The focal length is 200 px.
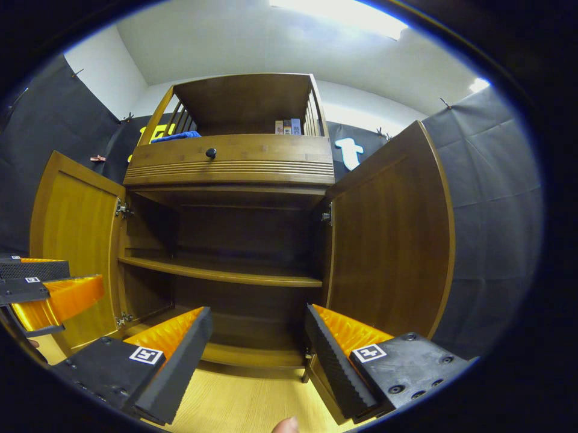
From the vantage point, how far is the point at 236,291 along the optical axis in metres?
0.73

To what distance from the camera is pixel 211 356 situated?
1.215 feet

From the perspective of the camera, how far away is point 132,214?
1.400 feet

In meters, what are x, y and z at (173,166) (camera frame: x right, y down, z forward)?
(-0.285, -0.146, 0.405)

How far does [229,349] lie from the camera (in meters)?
0.44

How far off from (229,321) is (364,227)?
706 millimetres

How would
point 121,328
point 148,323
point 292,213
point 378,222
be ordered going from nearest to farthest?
point 378,222 → point 121,328 → point 148,323 → point 292,213

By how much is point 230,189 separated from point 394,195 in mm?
344

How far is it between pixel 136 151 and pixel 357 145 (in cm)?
122.0

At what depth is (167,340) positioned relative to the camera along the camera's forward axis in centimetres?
7.3

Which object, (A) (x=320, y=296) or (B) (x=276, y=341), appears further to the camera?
(B) (x=276, y=341)

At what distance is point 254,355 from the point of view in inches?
16.79

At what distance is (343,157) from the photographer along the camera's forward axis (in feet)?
3.62

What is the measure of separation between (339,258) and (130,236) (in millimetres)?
565

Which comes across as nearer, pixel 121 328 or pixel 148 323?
pixel 121 328

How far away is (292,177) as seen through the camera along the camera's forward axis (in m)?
0.42

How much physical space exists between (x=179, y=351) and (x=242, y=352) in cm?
53.7

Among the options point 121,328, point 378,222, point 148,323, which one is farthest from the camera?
point 148,323

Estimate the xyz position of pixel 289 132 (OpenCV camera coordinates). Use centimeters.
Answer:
(1.3, -39.0, 72.0)

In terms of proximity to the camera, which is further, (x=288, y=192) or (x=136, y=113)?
(x=136, y=113)

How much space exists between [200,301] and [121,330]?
406 mm

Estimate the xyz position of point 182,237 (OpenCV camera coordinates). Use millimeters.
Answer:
(-458, 105, 735)

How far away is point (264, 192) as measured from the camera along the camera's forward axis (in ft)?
1.43
